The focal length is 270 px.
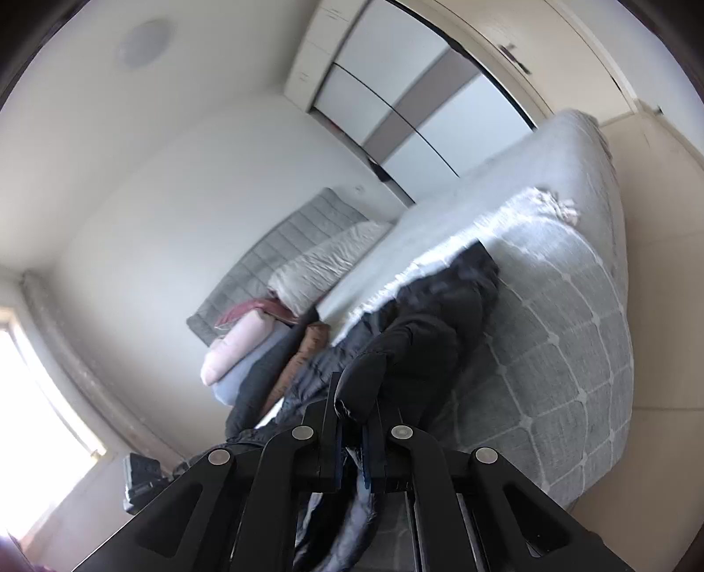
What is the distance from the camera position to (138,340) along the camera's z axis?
1.675 metres

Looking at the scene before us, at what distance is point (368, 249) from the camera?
1.787 meters

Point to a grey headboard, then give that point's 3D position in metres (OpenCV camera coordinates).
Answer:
[281,246], at (-0.578, -0.331, 2.184)

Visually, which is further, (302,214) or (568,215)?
(302,214)

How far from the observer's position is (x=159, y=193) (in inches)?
75.17

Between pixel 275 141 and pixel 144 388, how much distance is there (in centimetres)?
259.4

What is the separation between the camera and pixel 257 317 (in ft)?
4.934

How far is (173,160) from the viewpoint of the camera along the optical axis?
1.996 metres

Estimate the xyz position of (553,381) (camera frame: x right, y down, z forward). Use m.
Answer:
(0.193, 0.087, 0.195)

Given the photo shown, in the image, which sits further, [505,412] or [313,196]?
[313,196]

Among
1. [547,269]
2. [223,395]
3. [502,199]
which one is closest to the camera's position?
[547,269]

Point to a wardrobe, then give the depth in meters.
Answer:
(396, 92), 1.973 meters

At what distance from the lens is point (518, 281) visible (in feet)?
1.149

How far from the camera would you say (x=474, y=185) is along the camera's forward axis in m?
1.066

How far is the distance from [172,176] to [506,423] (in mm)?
2795

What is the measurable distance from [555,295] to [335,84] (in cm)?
292.0

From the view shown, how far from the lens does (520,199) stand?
533 millimetres

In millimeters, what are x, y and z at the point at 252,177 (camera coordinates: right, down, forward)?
(-919, -1028, 2276)

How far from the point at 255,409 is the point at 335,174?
232.9cm
